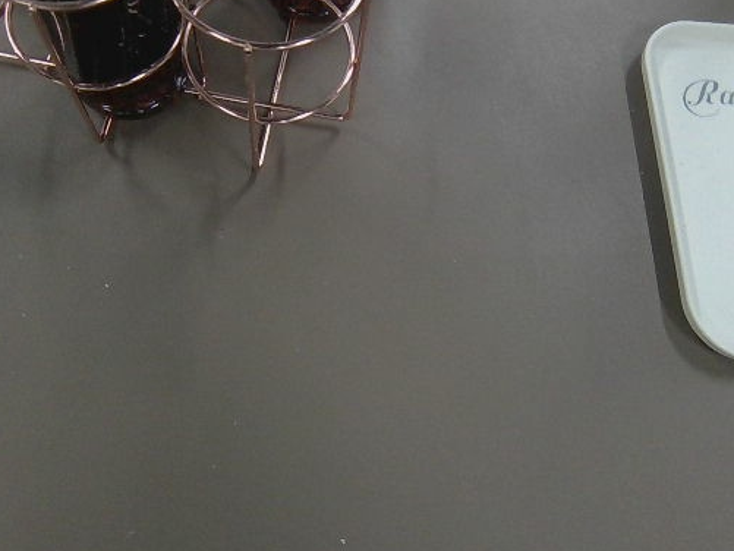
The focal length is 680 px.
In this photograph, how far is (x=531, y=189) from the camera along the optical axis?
0.40 metres

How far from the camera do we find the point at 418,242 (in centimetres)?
38.2

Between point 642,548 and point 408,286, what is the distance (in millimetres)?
178

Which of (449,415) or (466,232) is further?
(466,232)

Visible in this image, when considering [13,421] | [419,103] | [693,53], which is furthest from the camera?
[693,53]

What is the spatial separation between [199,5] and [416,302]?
193 millimetres

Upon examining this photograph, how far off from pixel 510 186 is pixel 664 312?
0.367ft

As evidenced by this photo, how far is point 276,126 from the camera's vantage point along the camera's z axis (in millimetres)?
393

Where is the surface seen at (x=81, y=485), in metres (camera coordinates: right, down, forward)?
(-0.136, 0.100, 0.325)

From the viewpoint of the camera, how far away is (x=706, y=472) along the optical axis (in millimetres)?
362

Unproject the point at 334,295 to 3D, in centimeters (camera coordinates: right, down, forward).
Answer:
(-1.7, 1.1, 36.7)

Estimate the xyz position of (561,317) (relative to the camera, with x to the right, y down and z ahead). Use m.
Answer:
(0.108, 0.023, 0.379)

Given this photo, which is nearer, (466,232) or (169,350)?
(169,350)

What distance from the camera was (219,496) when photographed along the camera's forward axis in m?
0.33

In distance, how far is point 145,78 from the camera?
1.119 ft

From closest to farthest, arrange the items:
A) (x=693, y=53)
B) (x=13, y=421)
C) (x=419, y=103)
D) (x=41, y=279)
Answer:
1. (x=13, y=421)
2. (x=41, y=279)
3. (x=419, y=103)
4. (x=693, y=53)

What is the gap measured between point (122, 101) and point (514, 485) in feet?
0.94

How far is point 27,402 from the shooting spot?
33.3 centimetres

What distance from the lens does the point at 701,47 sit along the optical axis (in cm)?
44.4

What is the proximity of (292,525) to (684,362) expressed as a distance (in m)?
0.23

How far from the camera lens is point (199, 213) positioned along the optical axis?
0.37 meters

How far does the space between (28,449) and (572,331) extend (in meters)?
0.28

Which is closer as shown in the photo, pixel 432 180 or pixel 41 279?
pixel 41 279
